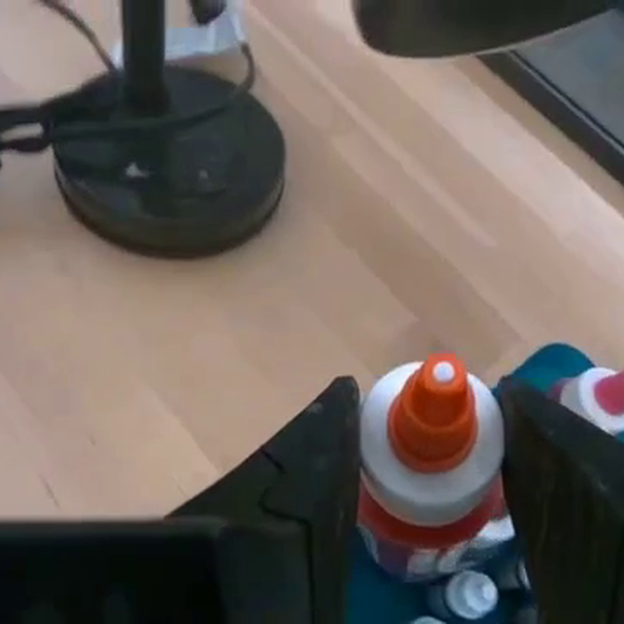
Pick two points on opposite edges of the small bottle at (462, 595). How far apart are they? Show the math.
True span ≈ 2.9 cm
Opposite edges: (430, 595), (498, 595)
Apparent span = 498 − 430 = 68 px
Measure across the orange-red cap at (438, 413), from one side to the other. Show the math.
True span ≈ 1.5 cm
Opposite edges: (391, 420), (473, 408)
Apparent span = √((473 − 391)² + (420 − 408)²) = 83 px
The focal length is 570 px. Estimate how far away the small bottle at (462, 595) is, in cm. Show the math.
Depth = focal length × true span ÷ apparent span = 570 × 2.9 ÷ 68 = 24.3 cm
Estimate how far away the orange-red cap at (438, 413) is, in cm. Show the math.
Depth = focal length × true span ÷ apparent span = 570 × 1.5 ÷ 83 = 10.3 cm
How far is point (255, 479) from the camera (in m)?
0.07
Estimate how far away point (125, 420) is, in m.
0.26
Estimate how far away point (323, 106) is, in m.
0.40
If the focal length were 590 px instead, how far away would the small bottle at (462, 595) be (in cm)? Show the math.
Depth = focal length × true span ÷ apparent span = 590 × 2.9 ÷ 68 = 25.2 cm
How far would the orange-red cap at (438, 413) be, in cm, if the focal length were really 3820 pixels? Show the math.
Depth = focal length × true span ÷ apparent span = 3820 × 1.5 ÷ 83 = 69.0 cm
